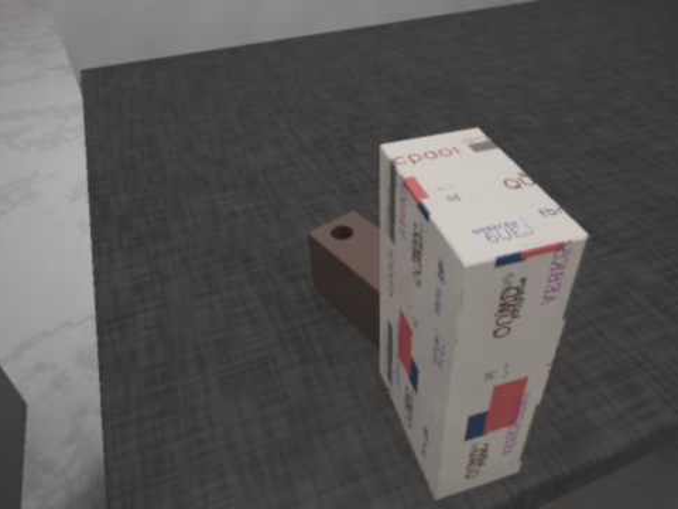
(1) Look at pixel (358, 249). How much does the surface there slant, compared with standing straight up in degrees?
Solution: around 90 degrees
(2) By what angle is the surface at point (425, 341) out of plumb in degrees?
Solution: around 0 degrees
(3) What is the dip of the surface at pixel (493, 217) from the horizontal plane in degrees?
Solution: around 0 degrees
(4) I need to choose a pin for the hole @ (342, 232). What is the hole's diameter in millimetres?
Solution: around 17 millimeters
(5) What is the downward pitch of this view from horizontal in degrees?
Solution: around 40 degrees
